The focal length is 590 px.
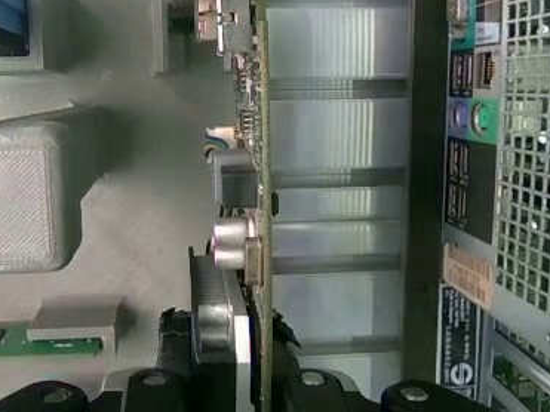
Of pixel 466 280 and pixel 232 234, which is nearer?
pixel 232 234

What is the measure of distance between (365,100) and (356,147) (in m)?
0.02

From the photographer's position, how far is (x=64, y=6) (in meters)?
0.22

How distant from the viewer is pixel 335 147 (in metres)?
0.27

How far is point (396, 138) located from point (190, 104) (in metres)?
0.09

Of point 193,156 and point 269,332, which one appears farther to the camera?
point 193,156

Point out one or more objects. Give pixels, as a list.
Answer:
- gpu (255, 137)

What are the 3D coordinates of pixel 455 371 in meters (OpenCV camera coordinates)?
(0.079, 0.073, 0.277)

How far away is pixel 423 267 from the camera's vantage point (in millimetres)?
266

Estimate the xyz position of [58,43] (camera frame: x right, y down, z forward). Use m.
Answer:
(-0.084, -0.063, 0.214)

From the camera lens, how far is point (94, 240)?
0.25 m

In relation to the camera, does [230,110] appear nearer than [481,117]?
No

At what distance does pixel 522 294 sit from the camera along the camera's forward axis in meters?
0.21

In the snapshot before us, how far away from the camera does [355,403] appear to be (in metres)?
0.11

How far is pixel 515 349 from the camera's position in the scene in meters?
0.25

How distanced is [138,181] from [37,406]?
6.29 inches

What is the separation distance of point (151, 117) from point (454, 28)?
0.13 meters

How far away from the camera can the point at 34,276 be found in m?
0.25
